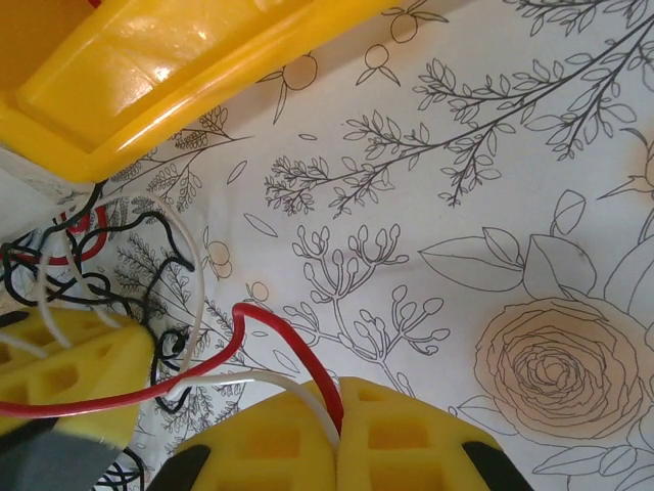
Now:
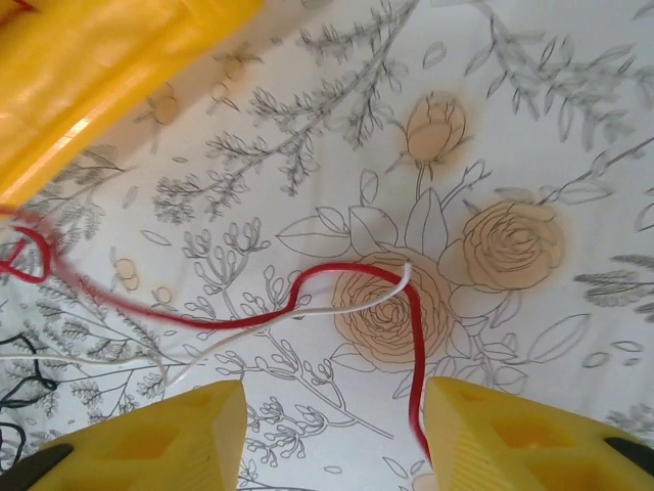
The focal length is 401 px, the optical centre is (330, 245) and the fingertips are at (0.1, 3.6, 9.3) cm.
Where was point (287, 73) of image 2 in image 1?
[482, 42]
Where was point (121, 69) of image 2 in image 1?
[275, 17]
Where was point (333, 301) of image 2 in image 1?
[479, 343]
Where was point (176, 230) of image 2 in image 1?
[288, 221]
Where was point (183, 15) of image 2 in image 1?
out of view
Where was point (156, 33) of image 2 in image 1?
out of view
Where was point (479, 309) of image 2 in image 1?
out of view
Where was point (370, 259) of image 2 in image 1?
[545, 304]
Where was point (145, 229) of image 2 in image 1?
[249, 213]
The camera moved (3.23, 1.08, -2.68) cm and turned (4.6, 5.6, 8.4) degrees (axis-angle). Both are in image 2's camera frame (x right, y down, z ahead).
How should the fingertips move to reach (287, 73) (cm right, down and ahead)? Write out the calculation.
In image 1: (482, 42)
Lens distortion: small
Without the rotation = (482, 42) rotated by (-4.6, -5.6, -8.4) degrees = (407, 70)
Shift in x = 407 - 287 = 120 px
Pixels from centre = 407 - 330 = 77 px
Depth = (focal length * move right - pixels from centre * move ahead) / shift = (401 * 3.23 - 77 * (-2.68)) / 120 = (1295.23 - (-206.36)) / 120 = 1501.59 / 120 = 12.5 cm
Right of the camera = (x - centre x) * depth / focal length = (287 - 330) * 12.5 / 401 = -1.3 cm
Down from the camera = (y - centre y) * depth / focal length = (73 - 245) * 12.5 / 401 = -5.4 cm
From the fingertips = (right, down, depth) - fingertips = (-1.3, -5.4, 12.5) - (0.1, 3.6, 9.3) = (-1.4, -9.0, 3.2) cm
If I closed now, would that point be between the fingertips? no
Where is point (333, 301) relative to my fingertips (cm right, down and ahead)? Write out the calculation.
In image 1: (479, 343)
Lens distortion: small
Without the rotation = (479, 343) rotated by (-4.6, -5.6, -8.4) degrees = (453, 354)
Shift in x = 453 - 333 = 120 px
Pixels from centre = 453 - 330 = 123 px
Depth = (focal length * move right - pixels from centre * move ahead) / shift = (401 * 3.23 - 123 * (-2.68)) / 120 = (1295.23 - (-329.64)) / 120 = 1624.87 / 120 = 13.5 cm
Right of the camera = (x - centre x) * depth / focal length = (333 - 330) * 13.5 / 401 = 0.1 cm
Down from the camera = (y - centre y) * depth / focal length = (301 - 245) * 13.5 / 401 = 1.9 cm
From the fingertips = (right, down, depth) - fingertips = (0.1, 1.9, 13.5) - (0.1, 3.6, 9.3) = (0.0, -1.7, 4.2) cm
If I closed now, would that point be between the fingertips? no
